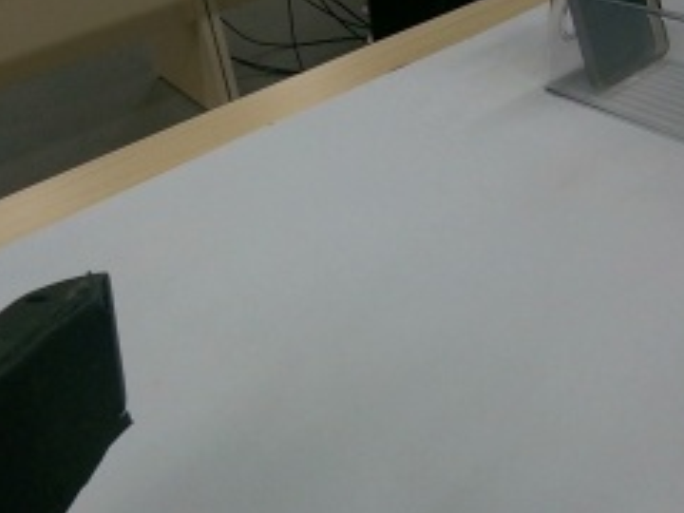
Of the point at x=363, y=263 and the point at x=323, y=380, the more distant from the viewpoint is the point at x=363, y=263.
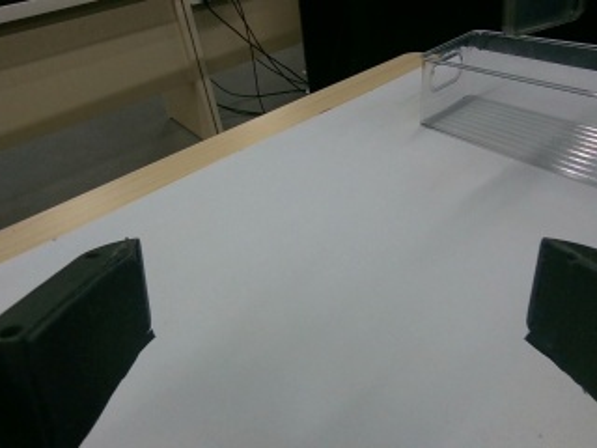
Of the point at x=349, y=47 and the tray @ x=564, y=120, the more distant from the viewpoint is the point at x=349, y=47.
